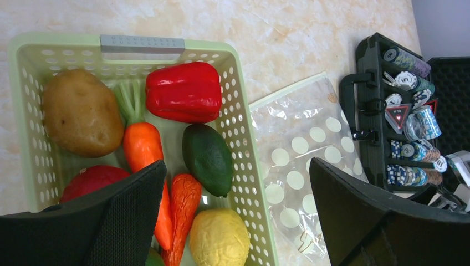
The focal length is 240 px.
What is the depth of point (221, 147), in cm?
28.8
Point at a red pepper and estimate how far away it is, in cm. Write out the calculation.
Location: (183, 86)
Edge pixels: (146, 92), (220, 92)
Size in pixels = 220 - 146 = 74 px
True size ~ 8.3 cm
Distance from the camera = focal length * true size / size in pixels = 240 * 8.3 / 74 = 26.9 cm
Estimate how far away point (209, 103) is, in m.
0.273
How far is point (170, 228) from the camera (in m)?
0.266
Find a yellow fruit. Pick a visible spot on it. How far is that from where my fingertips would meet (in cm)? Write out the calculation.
Where the fingertips would meet: at (238, 164), depth ~ 14.9 cm
Yellow fruit: at (219, 238), depth ~ 25.6 cm
Forward = object depth - fingertip depth = 25.6 - 14.9 = 10.7 cm
Right of the fingertips ~ -2.1 cm
Down from the fingertips ~ 9.4 cm
Distance = sqrt(forward**2 + right**2 + down**2) = sqrt(10.7**2 + (-2.1)**2 + 9.4**2) = 14.4 cm
